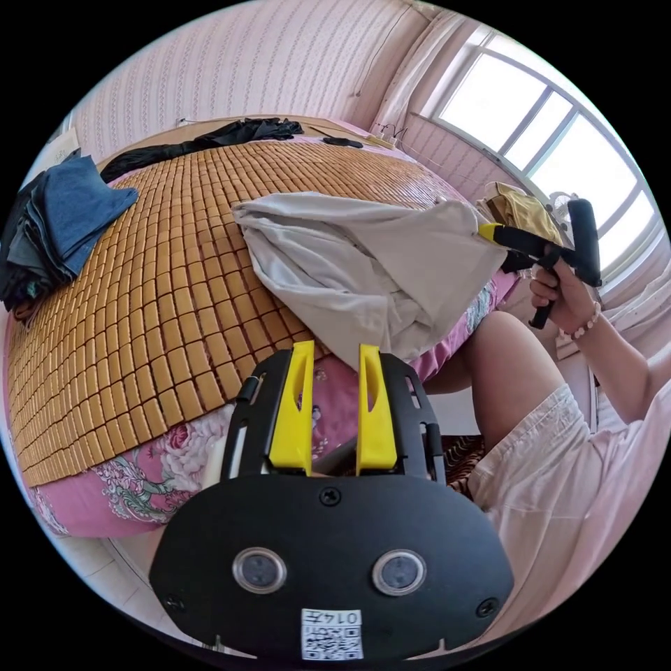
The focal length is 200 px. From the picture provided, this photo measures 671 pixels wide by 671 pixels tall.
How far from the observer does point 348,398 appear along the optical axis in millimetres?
287

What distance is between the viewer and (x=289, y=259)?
312 millimetres

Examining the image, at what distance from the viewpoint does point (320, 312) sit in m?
0.280

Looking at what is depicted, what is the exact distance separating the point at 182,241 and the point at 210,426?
1.131ft

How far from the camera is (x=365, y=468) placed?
6.1 cm

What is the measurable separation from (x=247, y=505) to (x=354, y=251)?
35.1 cm

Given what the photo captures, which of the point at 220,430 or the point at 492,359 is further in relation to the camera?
the point at 492,359

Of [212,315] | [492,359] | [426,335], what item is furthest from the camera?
[492,359]

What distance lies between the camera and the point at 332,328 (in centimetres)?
28.3

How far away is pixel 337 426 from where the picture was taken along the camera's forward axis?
27.4 cm

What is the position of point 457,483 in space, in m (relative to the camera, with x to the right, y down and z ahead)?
(0.230, 0.270, 0.283)

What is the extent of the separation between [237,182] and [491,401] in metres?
0.863

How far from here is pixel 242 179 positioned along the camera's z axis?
1.326 feet

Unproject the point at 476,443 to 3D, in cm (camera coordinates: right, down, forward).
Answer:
(31.4, 22.8, 35.1)

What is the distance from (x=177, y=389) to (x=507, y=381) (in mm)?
616

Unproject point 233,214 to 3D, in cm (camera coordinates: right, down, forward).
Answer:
(-23.4, -28.5, 34.4)

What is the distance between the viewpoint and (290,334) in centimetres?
28.5

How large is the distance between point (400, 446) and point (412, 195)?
94.9cm

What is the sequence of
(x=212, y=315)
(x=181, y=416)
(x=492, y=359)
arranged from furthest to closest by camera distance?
(x=492, y=359)
(x=212, y=315)
(x=181, y=416)

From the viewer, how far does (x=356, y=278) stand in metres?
0.322

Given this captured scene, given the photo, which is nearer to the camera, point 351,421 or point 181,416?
point 181,416

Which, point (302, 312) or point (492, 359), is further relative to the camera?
point (492, 359)

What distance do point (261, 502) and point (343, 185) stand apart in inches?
28.78
